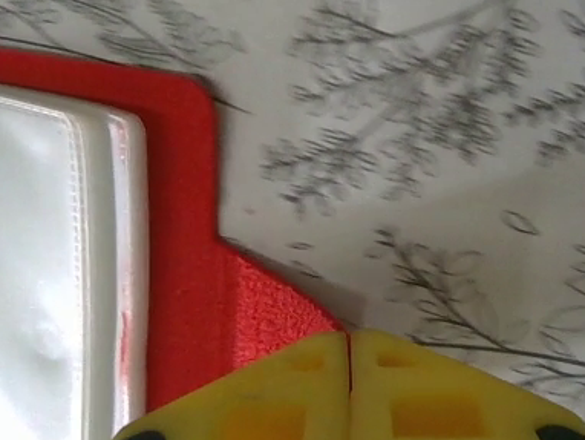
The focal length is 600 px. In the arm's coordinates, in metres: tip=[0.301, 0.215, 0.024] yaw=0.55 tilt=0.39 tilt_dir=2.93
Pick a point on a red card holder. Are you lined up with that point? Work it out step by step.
Red card holder: at (222, 311)
Where the gripper would land: (367, 325)
Gap right in the image ≈ -0.026 m
Gap up in the image ≈ 0.001 m
Image right, in the arm's axes = (cos(yaw), sin(yaw)) = (cos(0.55), sin(0.55)) = (0.853, 0.523)
Image up, in the arm's axes = (-sin(yaw), cos(yaw)) = (-0.523, 0.853)
Move = gap right * image right + gap up * image up = -0.026 * (0.853, 0.523) + 0.001 * (-0.523, 0.853) = (-0.023, -0.013) m
Target = tip + move = (0.301, 0.215) + (-0.023, -0.013) = (0.278, 0.202) m
Distance to move = sqrt((-0.023)^2 + (-0.013)^2) = 0.026 m
Lined up (within 0.02 m)? 0.026 >= 0.02, so no
